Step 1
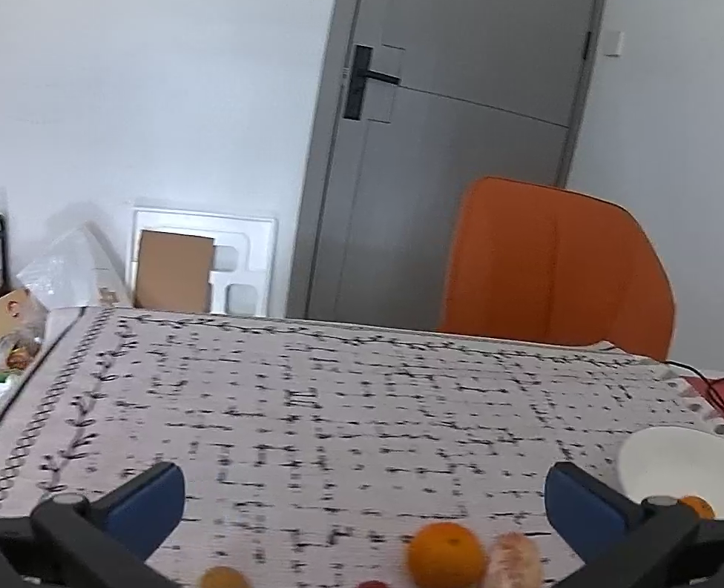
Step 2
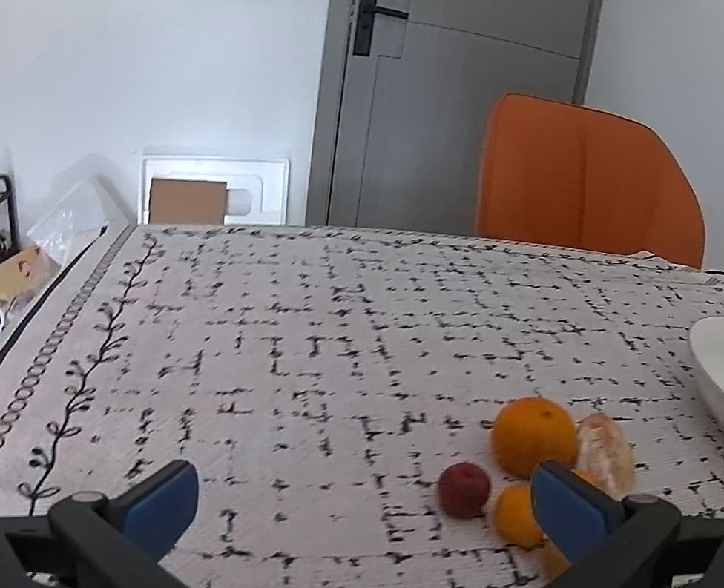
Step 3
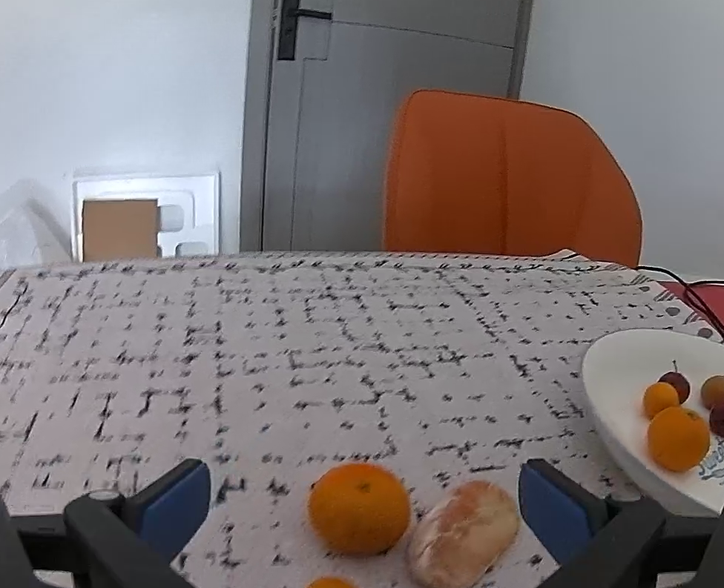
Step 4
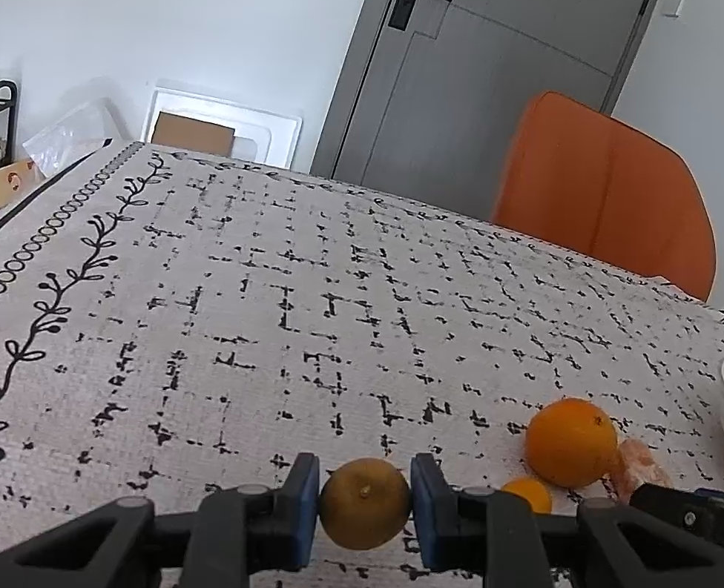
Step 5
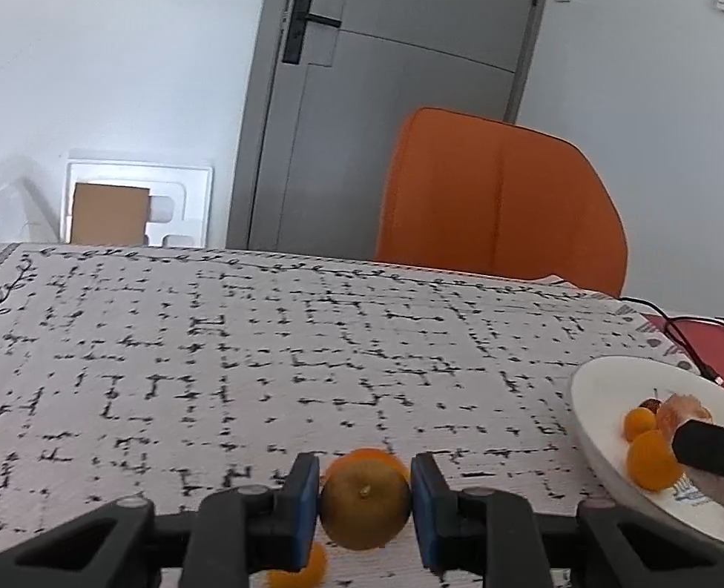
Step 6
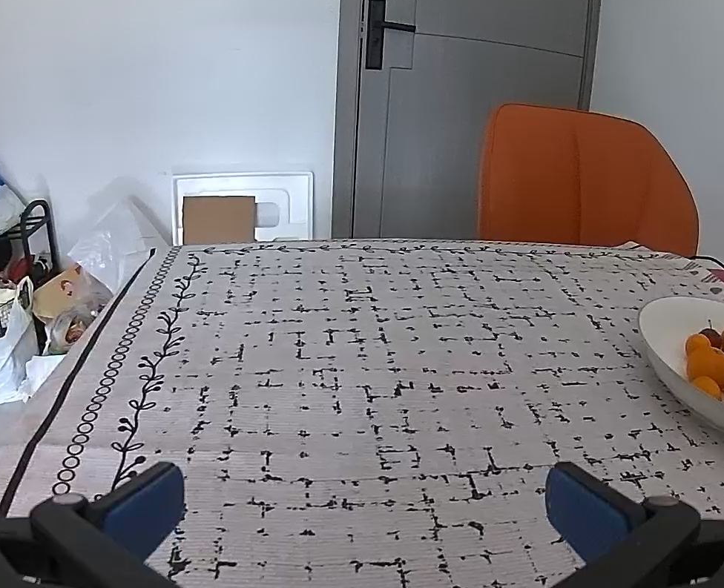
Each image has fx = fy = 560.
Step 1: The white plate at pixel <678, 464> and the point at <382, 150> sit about 1.4 meters from each other.
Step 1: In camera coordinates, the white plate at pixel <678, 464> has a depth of 0.4 meters.
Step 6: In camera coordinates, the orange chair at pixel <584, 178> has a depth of 0.9 meters.
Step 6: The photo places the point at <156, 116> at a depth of 1.7 meters.
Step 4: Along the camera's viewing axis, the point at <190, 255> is 0.3 meters out.
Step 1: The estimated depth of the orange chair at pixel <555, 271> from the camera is 0.9 meters.
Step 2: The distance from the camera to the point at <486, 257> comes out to 0.5 meters.
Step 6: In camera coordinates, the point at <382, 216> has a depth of 1.9 meters.
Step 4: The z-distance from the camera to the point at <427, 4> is 1.5 meters.
